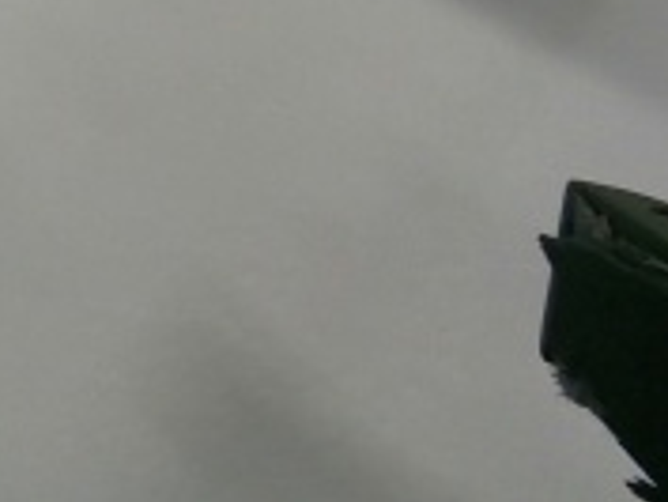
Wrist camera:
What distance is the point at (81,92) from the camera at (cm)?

16.6 centimeters

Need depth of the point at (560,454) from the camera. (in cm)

15.8 centimeters

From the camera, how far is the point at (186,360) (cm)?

15.0 centimeters

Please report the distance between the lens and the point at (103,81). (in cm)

16.9 centimeters

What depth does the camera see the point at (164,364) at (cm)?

14.8 centimeters

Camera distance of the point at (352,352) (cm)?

15.7 centimeters

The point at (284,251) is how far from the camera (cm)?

16.2 centimeters

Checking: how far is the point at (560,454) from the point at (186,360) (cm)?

6.8 centimeters

